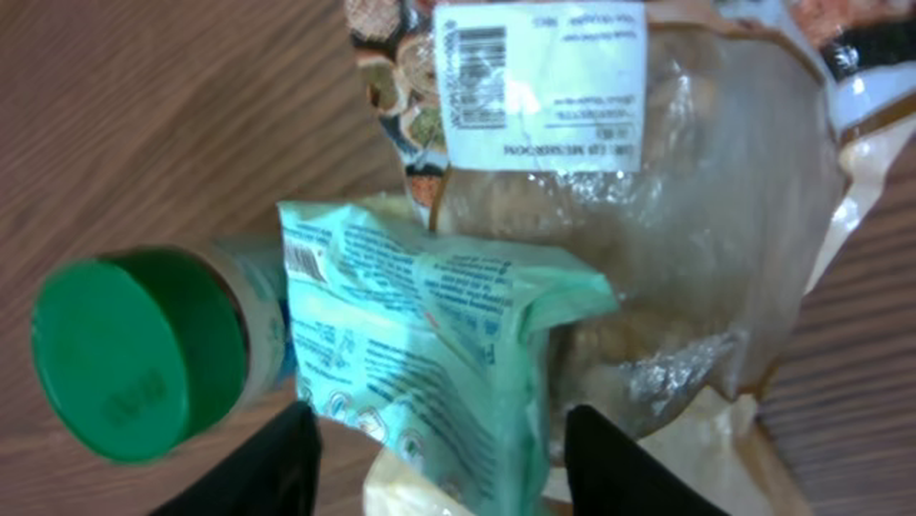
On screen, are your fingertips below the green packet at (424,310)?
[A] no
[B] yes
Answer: [B] yes
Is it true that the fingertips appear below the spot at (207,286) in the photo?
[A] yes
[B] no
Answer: [A] yes
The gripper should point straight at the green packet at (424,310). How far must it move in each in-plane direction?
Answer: 0.8 cm to the left, 1.0 cm up
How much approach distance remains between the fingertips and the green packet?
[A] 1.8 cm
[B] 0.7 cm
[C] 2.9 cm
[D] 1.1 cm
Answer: [C] 2.9 cm
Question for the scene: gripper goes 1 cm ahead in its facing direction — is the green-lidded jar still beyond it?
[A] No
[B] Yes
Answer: [B] Yes
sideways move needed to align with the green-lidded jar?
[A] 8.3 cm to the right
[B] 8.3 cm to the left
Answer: [B] 8.3 cm to the left
